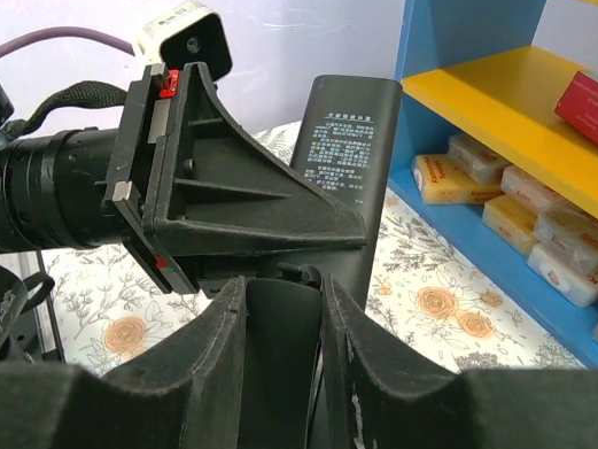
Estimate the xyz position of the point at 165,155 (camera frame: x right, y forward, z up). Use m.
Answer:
(-0.055, 0.185, 0.028)

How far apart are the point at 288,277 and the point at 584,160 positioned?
0.321m

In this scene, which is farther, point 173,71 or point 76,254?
point 76,254

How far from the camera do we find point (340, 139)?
209mm

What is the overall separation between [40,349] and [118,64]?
34.7cm

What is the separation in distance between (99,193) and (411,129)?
428 millimetres

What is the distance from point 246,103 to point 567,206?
447 millimetres

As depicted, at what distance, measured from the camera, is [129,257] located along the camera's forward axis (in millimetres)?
491

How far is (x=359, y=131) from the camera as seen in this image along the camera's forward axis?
8.28 inches

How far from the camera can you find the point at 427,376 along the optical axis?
73 millimetres

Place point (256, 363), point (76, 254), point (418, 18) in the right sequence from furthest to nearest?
point (76, 254) > point (418, 18) > point (256, 363)

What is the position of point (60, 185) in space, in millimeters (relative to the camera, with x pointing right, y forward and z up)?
(-106, 197, 17)

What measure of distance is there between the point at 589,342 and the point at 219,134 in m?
0.378

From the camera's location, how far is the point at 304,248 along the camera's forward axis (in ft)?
0.588

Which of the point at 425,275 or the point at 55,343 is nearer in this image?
the point at 55,343

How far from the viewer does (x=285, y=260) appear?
0.590 ft

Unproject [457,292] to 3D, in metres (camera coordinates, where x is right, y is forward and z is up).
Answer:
(0.159, 0.454, -0.068)

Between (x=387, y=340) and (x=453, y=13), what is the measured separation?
0.470m

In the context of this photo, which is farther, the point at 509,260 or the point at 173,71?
the point at 509,260

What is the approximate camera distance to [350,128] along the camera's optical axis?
0.696 ft

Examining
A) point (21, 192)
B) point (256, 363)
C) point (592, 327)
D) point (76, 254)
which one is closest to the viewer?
point (256, 363)

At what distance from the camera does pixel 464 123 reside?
16.94 inches

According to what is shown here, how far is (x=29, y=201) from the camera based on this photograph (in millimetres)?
198
